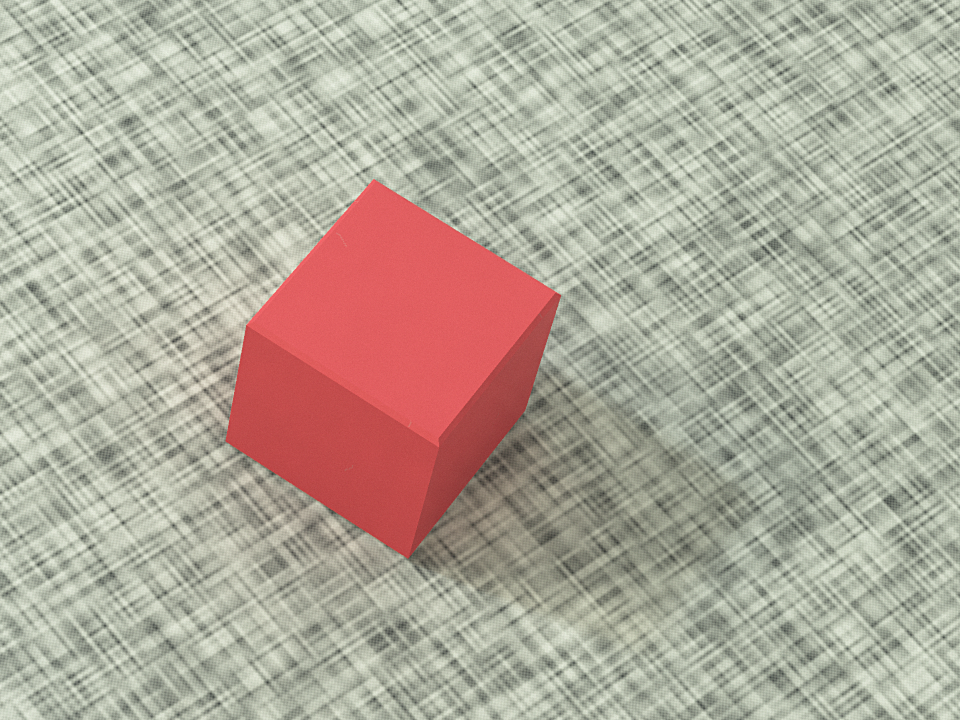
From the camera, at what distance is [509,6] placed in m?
1.001

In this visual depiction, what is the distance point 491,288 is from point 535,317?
0.014 metres

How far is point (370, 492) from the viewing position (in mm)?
879

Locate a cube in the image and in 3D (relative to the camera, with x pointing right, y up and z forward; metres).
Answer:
[389, 367], at (-0.023, -0.002, 0.854)

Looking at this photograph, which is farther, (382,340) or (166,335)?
(166,335)

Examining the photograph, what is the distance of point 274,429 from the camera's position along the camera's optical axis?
88.4 centimetres

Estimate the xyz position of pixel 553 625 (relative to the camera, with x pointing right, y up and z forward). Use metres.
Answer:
(0.019, -0.069, 0.889)

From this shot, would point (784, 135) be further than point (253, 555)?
Yes

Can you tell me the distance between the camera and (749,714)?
34.78 inches

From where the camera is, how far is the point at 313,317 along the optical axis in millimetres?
859

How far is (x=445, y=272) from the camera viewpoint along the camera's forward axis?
0.873m

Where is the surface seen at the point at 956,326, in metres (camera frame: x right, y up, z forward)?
(0.134, 0.009, 0.962)

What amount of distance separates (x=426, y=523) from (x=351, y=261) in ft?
0.236

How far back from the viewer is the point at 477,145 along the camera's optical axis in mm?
971

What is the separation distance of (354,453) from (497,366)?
0.044m

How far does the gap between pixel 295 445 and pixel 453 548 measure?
0.167ft

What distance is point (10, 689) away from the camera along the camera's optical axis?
0.854 metres

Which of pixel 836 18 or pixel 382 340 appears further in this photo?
pixel 836 18
